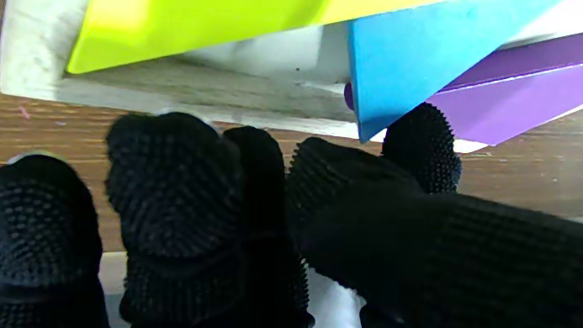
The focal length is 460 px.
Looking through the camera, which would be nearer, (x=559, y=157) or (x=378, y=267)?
(x=378, y=267)

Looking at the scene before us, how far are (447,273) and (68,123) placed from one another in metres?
0.104

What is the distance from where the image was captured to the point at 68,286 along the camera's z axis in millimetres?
86

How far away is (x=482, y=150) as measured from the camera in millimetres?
219

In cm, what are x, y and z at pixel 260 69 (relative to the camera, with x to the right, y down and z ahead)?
(-0.8, -2.3, 11.2)

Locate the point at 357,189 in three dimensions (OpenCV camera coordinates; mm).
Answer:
(12, 5, 86)

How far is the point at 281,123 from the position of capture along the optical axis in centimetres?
12.5

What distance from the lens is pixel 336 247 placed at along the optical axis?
8.2 cm

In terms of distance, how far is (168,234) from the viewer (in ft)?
0.248

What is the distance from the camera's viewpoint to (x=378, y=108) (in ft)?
0.384

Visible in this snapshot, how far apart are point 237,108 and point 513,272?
0.072 m

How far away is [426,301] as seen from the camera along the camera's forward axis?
66 millimetres

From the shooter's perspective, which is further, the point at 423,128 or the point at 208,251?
the point at 423,128

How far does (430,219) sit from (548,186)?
0.291 metres

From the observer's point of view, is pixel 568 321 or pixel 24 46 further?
pixel 24 46

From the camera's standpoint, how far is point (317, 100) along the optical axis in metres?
0.125

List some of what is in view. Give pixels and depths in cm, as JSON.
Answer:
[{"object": "small blue triangle", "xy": [411, 55], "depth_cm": 10.1}]
